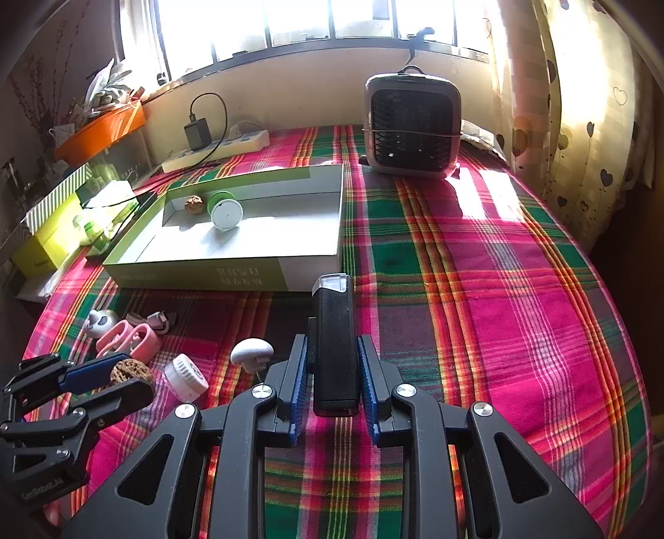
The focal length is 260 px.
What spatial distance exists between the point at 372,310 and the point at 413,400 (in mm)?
99

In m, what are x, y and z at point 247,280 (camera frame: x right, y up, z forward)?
(-0.060, -0.002, 0.180)

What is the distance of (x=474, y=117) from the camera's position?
1.453 feet

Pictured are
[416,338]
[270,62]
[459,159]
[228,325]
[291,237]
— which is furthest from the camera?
[270,62]

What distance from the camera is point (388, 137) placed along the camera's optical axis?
260 millimetres

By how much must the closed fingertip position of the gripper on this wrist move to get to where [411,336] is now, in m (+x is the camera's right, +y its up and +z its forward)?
(0.050, -0.001, 0.025)

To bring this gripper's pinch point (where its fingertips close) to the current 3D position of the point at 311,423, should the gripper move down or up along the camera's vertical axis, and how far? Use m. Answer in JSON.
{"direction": "down", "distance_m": 0.043}

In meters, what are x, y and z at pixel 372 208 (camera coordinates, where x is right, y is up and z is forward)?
(0.043, 0.071, 0.254)

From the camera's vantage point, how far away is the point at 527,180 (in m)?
0.315

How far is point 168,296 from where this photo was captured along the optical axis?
0.650ft

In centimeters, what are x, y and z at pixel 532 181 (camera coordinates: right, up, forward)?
(35.2, 16.7, 31.5)

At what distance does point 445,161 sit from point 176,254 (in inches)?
12.65

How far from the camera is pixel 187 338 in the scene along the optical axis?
0.548ft

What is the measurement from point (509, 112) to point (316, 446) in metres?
0.543

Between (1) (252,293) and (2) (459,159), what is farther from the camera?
(2) (459,159)

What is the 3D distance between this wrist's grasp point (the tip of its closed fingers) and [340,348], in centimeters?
2.6

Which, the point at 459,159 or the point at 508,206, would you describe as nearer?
the point at 508,206

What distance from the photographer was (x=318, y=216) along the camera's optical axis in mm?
249

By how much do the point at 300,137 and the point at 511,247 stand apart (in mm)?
450

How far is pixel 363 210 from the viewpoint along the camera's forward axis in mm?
253

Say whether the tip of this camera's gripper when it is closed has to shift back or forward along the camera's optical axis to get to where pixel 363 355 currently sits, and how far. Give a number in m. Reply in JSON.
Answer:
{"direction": "back", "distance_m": 0.027}

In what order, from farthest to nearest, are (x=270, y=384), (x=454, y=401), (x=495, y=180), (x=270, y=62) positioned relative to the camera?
(x=270, y=62) > (x=495, y=180) > (x=454, y=401) > (x=270, y=384)

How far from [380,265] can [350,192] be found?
12.4 cm

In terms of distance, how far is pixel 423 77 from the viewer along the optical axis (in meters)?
0.205

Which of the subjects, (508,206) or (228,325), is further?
(508,206)

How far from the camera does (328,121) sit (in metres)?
0.511

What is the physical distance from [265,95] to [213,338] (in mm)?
554
